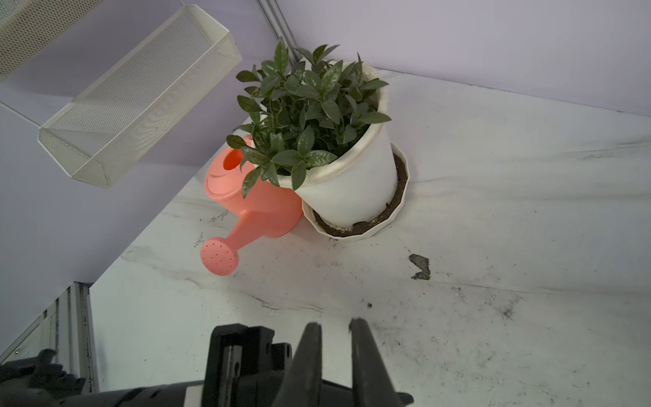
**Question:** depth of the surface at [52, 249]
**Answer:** About 53.4 cm.

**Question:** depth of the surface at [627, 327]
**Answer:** About 20.5 cm.

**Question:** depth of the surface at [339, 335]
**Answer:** About 30.1 cm.

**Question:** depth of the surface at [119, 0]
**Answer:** About 43.1 cm.

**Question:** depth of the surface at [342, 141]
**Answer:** About 22.5 cm.

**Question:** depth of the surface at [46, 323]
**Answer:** About 56.4 cm.

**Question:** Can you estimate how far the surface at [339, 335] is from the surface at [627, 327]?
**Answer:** About 25.5 cm.

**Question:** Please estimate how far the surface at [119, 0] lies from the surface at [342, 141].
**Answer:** About 50.1 cm.

